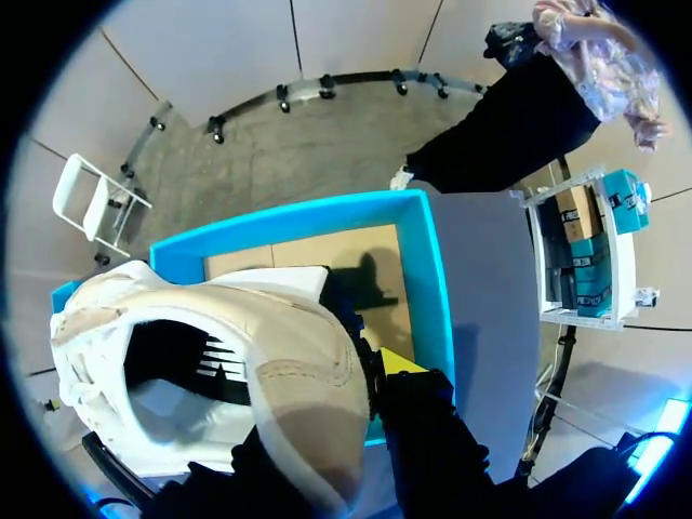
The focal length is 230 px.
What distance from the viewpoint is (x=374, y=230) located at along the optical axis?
37.6cm

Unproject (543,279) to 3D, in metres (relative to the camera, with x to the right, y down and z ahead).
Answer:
(1.125, 0.083, 1.076)

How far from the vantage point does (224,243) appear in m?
0.29

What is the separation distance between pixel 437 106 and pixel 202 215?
5.770 feet

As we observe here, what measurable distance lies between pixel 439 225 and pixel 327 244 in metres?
0.20

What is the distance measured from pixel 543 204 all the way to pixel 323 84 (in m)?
1.64

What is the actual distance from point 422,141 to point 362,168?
451 millimetres

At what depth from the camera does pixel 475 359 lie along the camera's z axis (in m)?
0.38

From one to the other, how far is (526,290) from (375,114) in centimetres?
137.6

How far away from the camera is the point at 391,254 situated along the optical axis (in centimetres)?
37.6

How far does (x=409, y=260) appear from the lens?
33.5cm

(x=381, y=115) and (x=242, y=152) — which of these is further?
(x=381, y=115)

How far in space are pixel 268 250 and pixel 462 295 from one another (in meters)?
0.35

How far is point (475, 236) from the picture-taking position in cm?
39.9

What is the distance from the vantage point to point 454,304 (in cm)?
38.6

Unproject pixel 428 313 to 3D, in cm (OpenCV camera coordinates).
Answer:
(8.9, 6.2, 28.6)

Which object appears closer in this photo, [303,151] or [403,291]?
[403,291]

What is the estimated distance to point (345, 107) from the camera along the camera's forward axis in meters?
1.24

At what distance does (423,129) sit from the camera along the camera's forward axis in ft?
4.17

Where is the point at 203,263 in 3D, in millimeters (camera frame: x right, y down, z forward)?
(-290, -5, 347)
